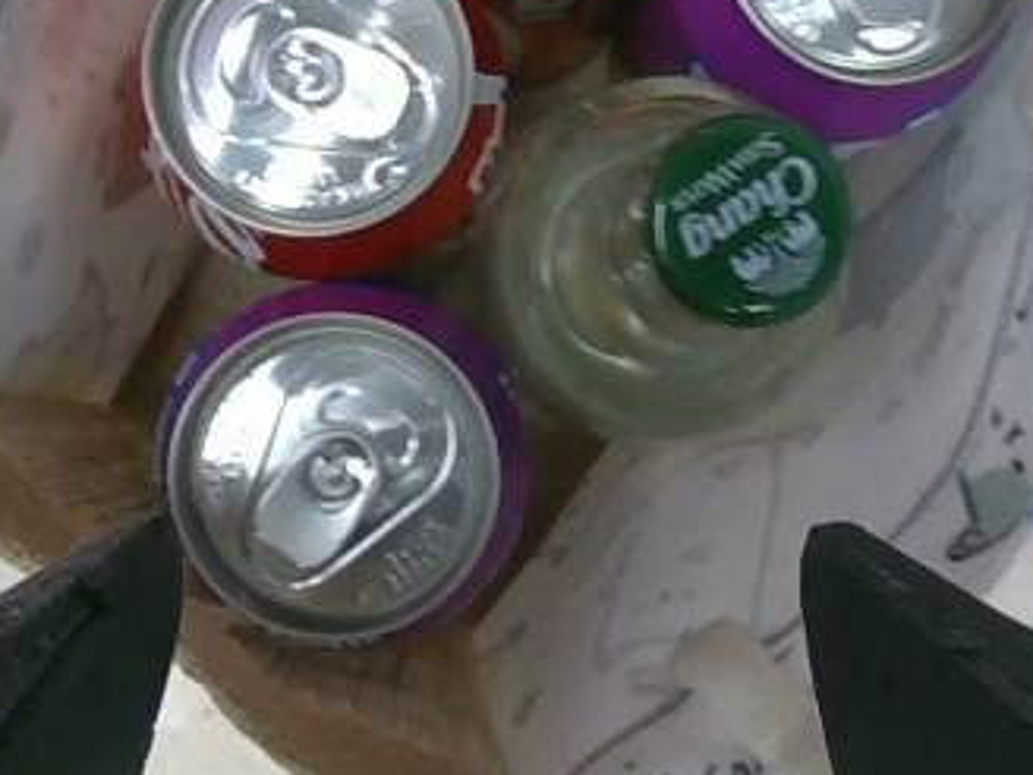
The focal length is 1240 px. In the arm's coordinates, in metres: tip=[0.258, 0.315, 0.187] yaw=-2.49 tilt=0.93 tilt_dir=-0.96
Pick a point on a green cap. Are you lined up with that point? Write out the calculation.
Green cap: at (744, 222)
Where the gripper would land if lowered vertically: (475, 506)
Offset right in the picture ~ 0.030 m
Offset up in the picture ~ 0.038 m
Picture right, in the arm's axes = (cos(yaw), sin(yaw)) = (cos(-2.49), sin(-2.49)) = (-0.795, -0.606)
Picture up, in the arm's axes = (-sin(yaw), cos(yaw)) = (0.606, -0.795)
Move = offset right * picture right + offset up * picture up = 0.030 * (-0.795, -0.606) + 0.038 * (0.606, -0.795) = (-0.001, -0.048) m
Goal = tip + move = (0.258, 0.315) + (-0.001, -0.048) = (0.257, 0.267) m
Distance to move = sqrt((-0.001)**2 + (-0.048)**2) = 0.048 m
Lined up (within 0.02 m)? 0.048 >= 0.02, so no
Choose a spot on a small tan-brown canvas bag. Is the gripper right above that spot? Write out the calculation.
Small tan-brown canvas bag: at (366, 751)
Where the gripper would land if lowered vertically: (475, 506)
Offset right in the picture ~ -0.017 m
Offset up in the picture ~ -0.035 m
Picture right, in the arm's axes = (cos(yaw), sin(yaw)) = (cos(-2.49), sin(-2.49)) = (-0.795, -0.606)
Picture up, in the arm's axes = (-sin(yaw), cos(yaw)) = (0.606, -0.795)
Move = offset right * picture right + offset up * picture up = -0.017 * (-0.795, -0.606) + (-0.035) * (0.606, -0.795) = (-0.008, 0.038) m
Goal = tip + move = (0.258, 0.315) + (-0.008, 0.038) = (0.250, 0.353) m
Distance to move = sqrt((-0.008)**2 + 0.038**2) = 0.039 m
Lined up (within 0.02 m)? 0.039 >= 0.02, so no
